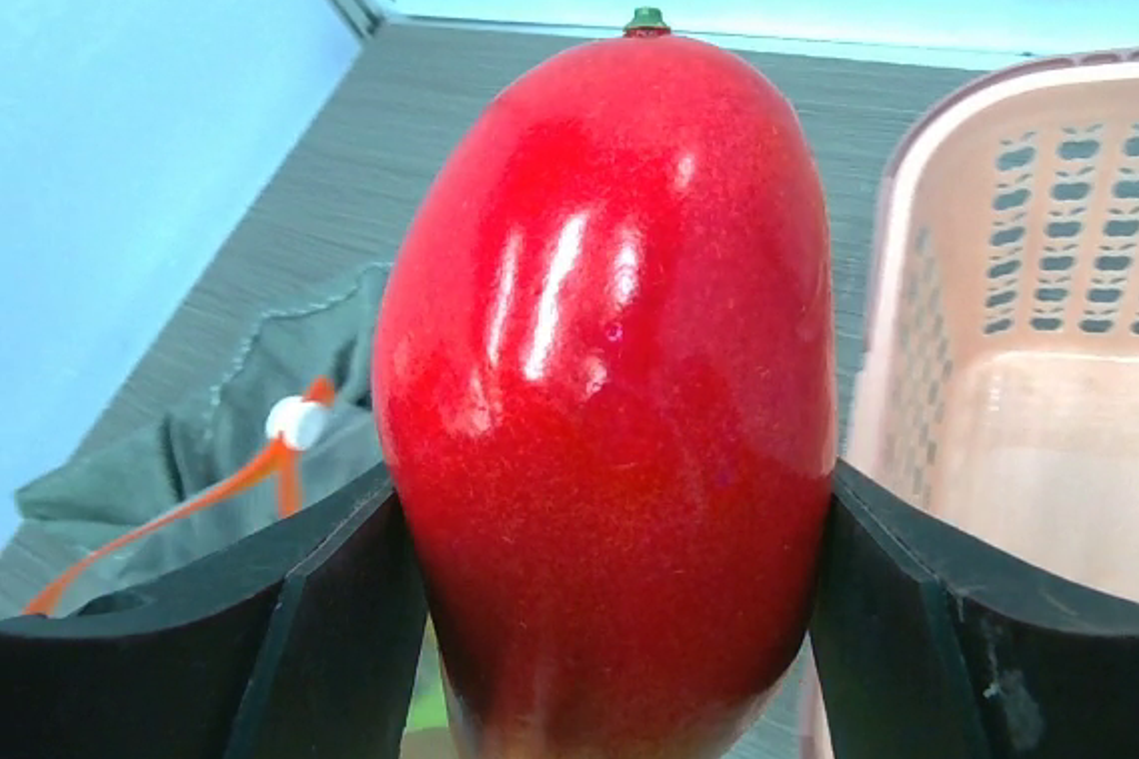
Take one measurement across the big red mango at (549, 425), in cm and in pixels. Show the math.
Actual size ~ 6.2 cm
Opposite edges: (380, 431), (832, 416)
Size in the image = sqrt((832 - 380)**2 + (431 - 416)**2) = 452 px
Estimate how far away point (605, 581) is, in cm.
9.7
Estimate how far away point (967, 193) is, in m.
0.314
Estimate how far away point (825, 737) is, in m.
0.213
